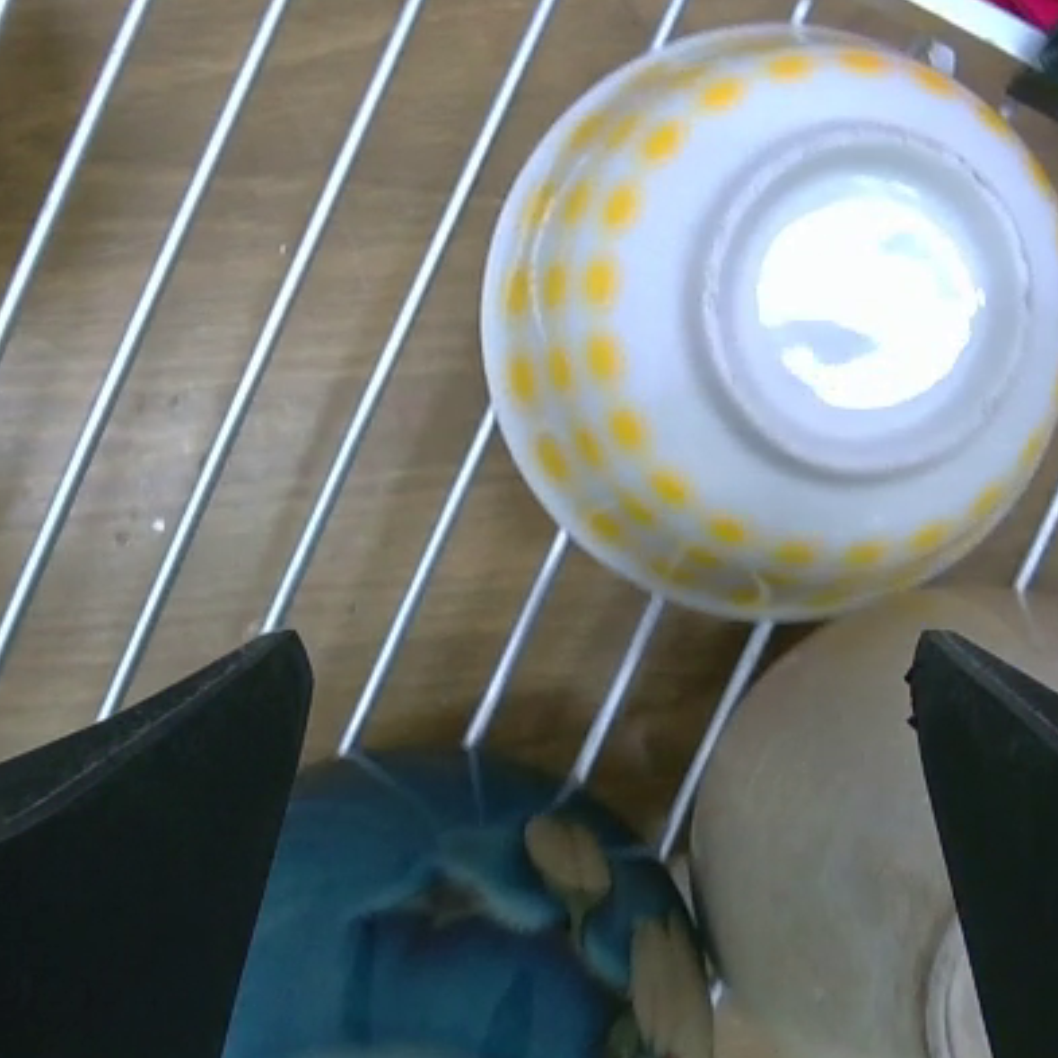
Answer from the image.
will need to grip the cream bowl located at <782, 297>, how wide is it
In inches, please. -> 4.3 inches.
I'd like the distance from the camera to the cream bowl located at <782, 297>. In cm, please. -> 16.3 centimeters.
